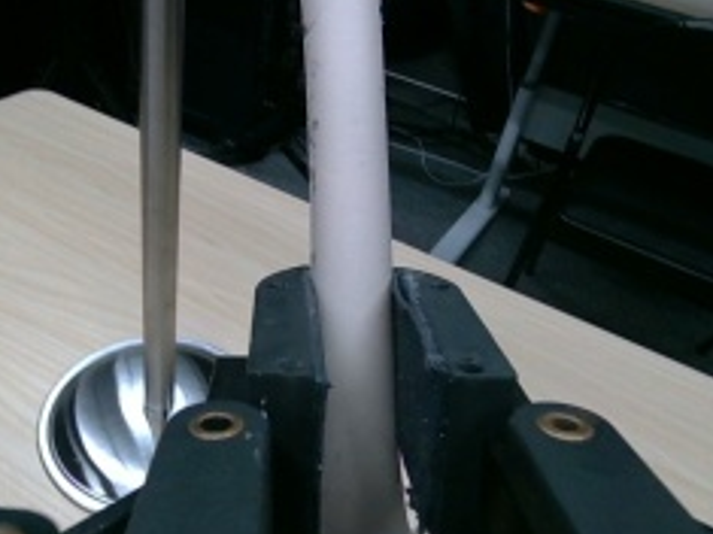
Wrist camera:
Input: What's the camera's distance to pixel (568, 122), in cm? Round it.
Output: 172
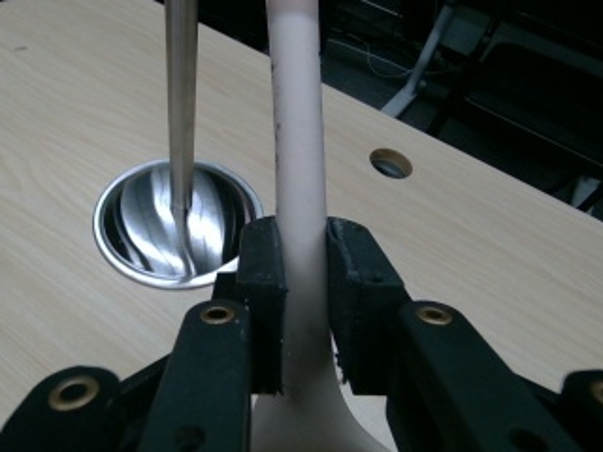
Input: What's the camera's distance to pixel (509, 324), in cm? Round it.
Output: 37
